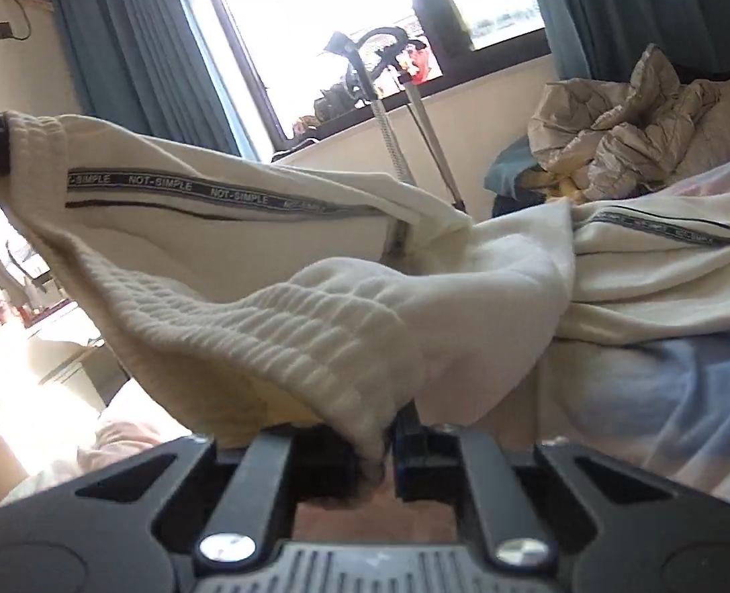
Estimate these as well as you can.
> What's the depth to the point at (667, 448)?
23.9 cm
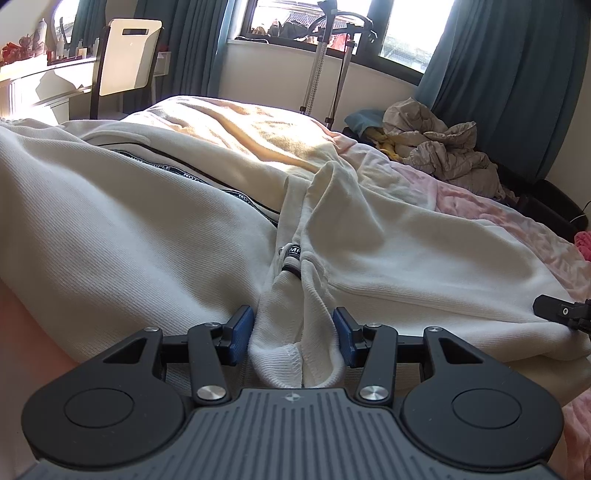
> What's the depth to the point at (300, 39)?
137.0 cm
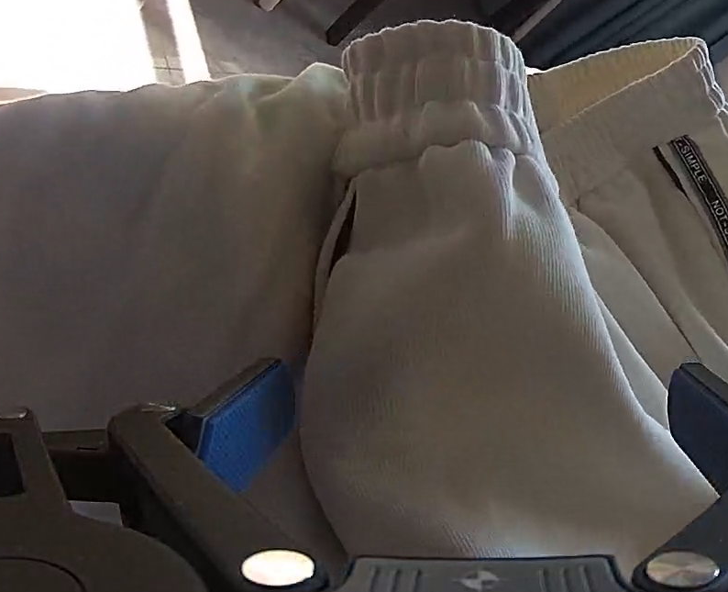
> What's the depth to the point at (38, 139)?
16.6 cm
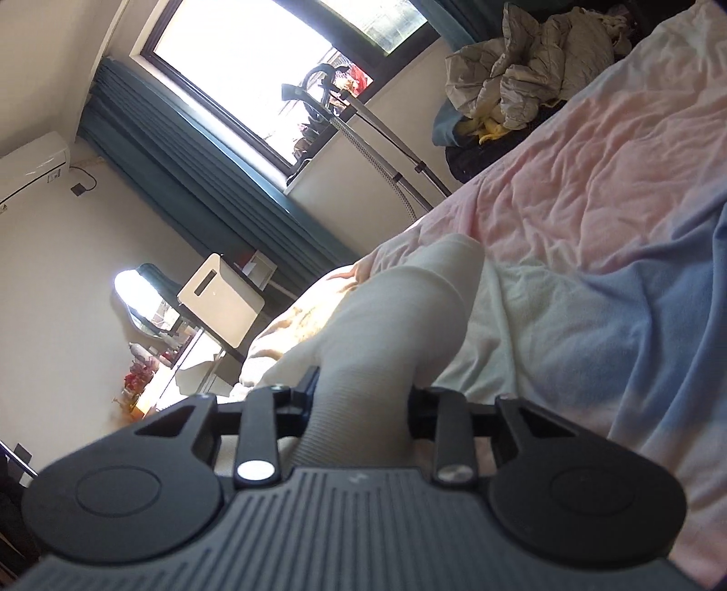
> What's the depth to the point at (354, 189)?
171.5 cm
